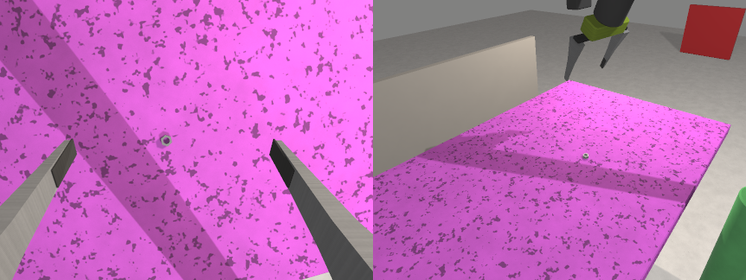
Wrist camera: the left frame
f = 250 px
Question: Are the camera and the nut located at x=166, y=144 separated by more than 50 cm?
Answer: Nope

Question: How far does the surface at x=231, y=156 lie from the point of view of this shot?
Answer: 33.1 cm

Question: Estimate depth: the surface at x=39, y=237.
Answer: 31.6 cm

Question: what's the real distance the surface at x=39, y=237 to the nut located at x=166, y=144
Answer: 20.2 cm

